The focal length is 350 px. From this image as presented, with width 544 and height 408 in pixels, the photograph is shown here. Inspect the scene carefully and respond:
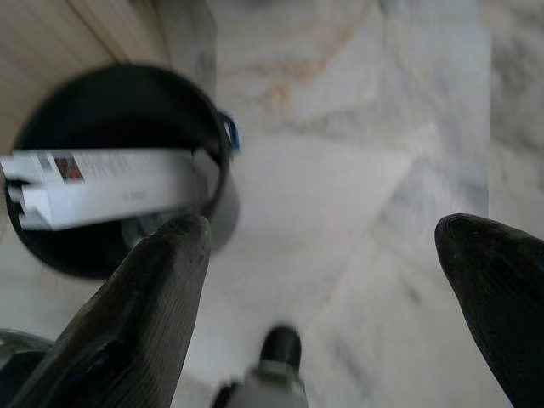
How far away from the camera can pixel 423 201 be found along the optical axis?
2.250 ft

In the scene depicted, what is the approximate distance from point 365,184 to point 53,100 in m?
0.557

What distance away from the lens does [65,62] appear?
45.4cm

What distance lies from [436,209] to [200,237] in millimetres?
692

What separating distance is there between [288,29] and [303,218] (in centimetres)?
42.8

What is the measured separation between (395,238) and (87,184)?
556 mm

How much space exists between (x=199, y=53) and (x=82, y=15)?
40.2cm

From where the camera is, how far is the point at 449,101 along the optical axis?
711mm

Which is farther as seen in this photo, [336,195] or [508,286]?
[336,195]

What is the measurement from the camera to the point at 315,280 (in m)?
0.671

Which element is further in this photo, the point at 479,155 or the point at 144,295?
the point at 479,155

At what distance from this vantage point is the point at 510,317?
69 millimetres

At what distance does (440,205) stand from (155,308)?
2.369 ft

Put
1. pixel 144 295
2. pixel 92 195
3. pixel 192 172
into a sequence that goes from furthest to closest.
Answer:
1. pixel 192 172
2. pixel 92 195
3. pixel 144 295

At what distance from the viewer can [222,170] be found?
1.460 feet

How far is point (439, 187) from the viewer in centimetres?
68.8

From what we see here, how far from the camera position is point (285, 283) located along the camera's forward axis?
26.54 inches

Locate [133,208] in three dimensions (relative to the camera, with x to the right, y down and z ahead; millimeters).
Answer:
(-218, 16, 561)

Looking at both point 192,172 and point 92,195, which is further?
point 192,172

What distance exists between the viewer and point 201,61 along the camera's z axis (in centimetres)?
78.9

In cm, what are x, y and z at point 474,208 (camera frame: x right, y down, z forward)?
(41.5, 1.9, 67.8)

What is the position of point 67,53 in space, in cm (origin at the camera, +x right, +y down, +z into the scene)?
(-25.6, -18.7, 44.4)

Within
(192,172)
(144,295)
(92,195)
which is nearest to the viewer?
(144,295)
